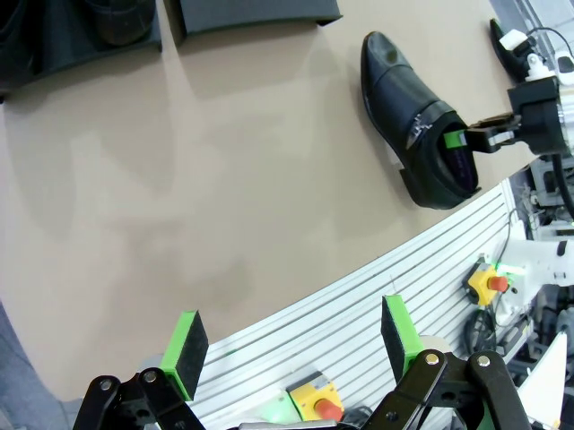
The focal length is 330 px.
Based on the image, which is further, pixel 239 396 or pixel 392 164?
pixel 239 396

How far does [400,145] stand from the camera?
1.352ft

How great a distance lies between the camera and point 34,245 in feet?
0.97

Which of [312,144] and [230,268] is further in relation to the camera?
[312,144]

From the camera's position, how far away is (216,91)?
0.38 m

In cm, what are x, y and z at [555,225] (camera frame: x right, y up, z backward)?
(217.7, -3.7, -201.7)

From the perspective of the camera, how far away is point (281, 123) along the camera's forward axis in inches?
16.17

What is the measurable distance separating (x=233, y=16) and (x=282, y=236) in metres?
0.28

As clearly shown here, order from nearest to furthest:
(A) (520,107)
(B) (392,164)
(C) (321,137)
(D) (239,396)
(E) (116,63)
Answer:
(A) (520,107)
(E) (116,63)
(C) (321,137)
(B) (392,164)
(D) (239,396)

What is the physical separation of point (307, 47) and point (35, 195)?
1.354 ft

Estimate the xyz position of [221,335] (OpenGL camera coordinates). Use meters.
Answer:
(-0.081, -0.140, -0.375)

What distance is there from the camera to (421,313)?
66.7 centimetres

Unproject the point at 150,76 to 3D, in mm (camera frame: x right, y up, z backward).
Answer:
(-170, 178, -350)

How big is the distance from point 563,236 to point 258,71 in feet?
9.03

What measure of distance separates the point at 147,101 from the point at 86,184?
0.402 feet

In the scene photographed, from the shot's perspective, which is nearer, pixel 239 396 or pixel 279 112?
pixel 279 112

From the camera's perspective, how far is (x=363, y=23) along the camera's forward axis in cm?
47.0

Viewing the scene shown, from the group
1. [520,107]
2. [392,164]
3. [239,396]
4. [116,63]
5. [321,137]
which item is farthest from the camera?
[239,396]

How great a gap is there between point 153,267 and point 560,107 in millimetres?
496

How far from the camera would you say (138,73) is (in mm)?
344

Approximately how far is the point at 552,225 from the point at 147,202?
2.88 m

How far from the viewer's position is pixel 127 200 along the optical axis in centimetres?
34.0

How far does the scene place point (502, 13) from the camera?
227.6 cm
